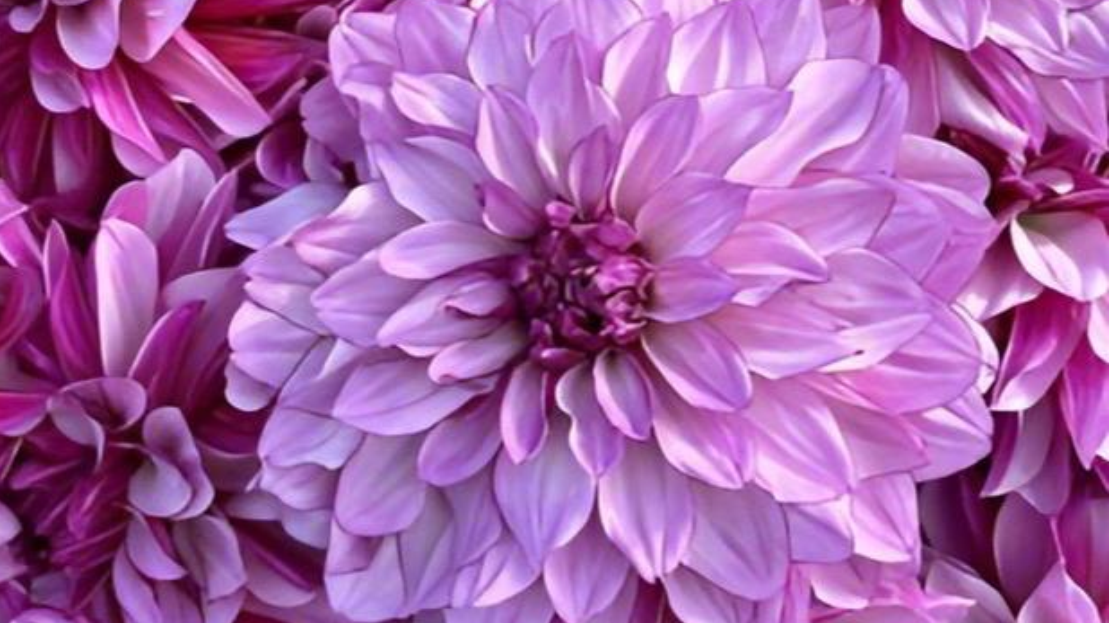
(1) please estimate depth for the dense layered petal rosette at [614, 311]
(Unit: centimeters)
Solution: around 54.7 centimeters
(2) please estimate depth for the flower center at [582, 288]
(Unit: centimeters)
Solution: around 55.1 centimeters
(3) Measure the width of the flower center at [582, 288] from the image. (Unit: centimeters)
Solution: around 2.4 centimeters
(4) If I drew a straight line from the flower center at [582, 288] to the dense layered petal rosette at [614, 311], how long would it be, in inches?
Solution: around 0.3 inches
